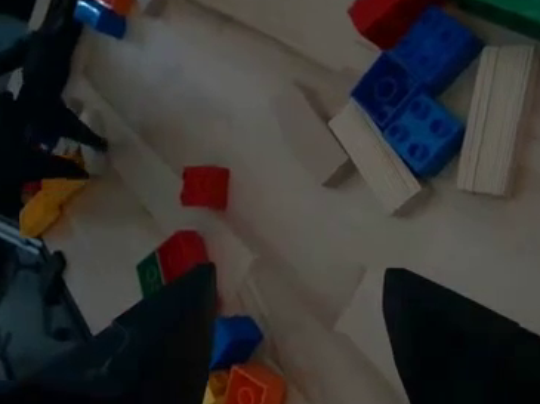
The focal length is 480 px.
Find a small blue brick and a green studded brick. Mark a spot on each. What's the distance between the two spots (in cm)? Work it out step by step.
Small blue brick: at (425, 130), depth ≈ 24.9 cm
Green studded brick: at (148, 268), depth ≈ 39.4 cm
Difference across the image ≈ 19.9 cm
Depth difference = 39.4 - 24.9 = 14.5 cm
Distance = √(difference across the image² + depth difference²) = √(19.9² + 14.5²) = 24.6 cm
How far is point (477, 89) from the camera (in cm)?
23.8
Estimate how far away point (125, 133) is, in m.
0.490
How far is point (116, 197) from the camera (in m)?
0.486
